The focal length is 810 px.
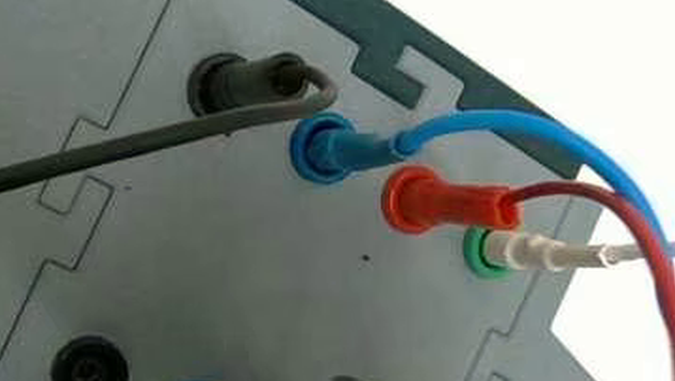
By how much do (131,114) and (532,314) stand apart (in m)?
0.10

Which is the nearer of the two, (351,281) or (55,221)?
(55,221)

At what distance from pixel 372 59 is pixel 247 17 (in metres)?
0.03

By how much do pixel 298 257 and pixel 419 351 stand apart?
0.04m

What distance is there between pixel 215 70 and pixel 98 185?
0.03 meters

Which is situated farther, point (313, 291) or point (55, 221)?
point (313, 291)

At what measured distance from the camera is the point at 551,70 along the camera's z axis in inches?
10.82

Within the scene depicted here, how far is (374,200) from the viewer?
0.17m

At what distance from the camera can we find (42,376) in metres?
0.14

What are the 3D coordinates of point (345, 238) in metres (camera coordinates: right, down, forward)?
(0.001, 0.010, 0.163)

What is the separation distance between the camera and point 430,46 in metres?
0.17

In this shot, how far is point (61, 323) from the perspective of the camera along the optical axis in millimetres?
137

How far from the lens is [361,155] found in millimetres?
148

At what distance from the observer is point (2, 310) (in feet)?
0.43

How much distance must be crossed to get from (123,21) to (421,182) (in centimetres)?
6.5

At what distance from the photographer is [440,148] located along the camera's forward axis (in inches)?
6.77

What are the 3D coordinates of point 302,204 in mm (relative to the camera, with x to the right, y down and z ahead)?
(-7, 3, 158)

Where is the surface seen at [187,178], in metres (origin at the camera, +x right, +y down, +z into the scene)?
(-0.028, -0.002, 0.147)

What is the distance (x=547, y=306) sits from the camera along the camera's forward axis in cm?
18.9
